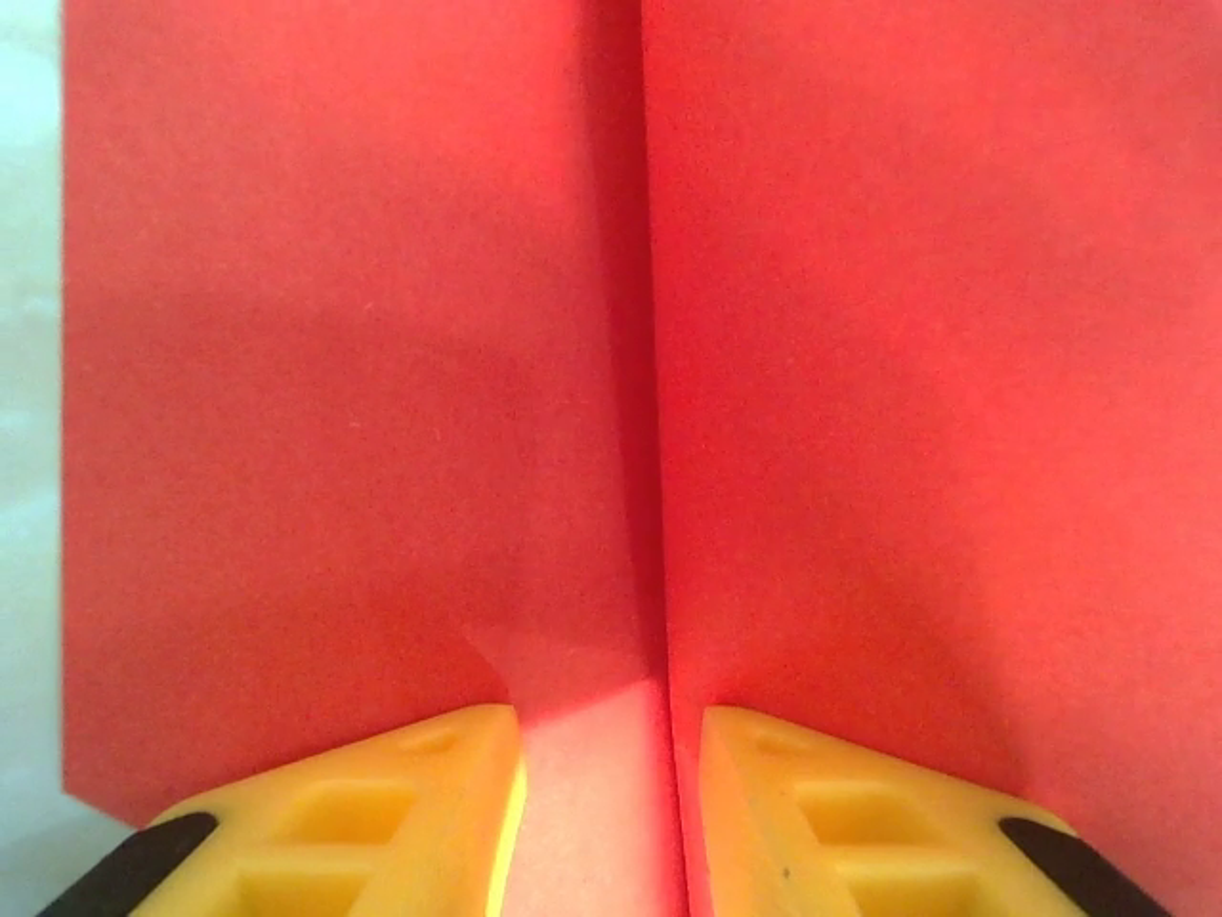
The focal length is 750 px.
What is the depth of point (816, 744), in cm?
7.8
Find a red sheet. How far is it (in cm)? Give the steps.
Position in the image: (363, 449)
Endpoints: (65, 457), (655, 457)
Size in the image = 655 - 65 = 590 px
Real size ~ 5.5 cm
Depth = focal length * real size / size in the image = 750 * 5.5 / 590 = 7.0 cm
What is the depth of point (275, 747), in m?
0.071
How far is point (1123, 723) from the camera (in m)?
0.059
